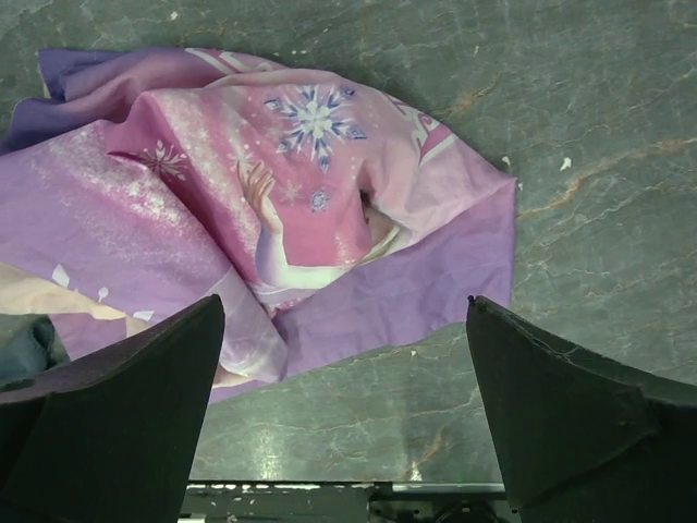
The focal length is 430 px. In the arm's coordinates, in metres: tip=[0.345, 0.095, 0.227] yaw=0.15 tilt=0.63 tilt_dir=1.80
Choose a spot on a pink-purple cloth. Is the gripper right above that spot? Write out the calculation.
Pink-purple cloth: pixel (124, 209)
Going straight down, the gripper lands at: (357, 233)
Gap right in the image ≈ -0.156 m
Gap up in the image ≈ 0.017 m
Image right, in the arm's axes = (cos(yaw), sin(yaw)) = (cos(0.15), sin(0.15)) = (0.989, 0.149)
Image up, in the arm's axes = (-sin(yaw), cos(yaw)) = (-0.149, 0.989)
Move = gap right × image right + gap up × image up = -0.156 × (0.989, 0.149) + 0.017 × (-0.149, 0.989) = (-0.157, -0.006) m
Target = tip + move = (0.345, 0.095) + (-0.157, -0.006) = (0.188, 0.089) m
Distance to move = √((-0.157)² + (-0.006)²) = 0.157 m
Lined up (within 0.02 m)? 0.157 ≥ 0.02, so no
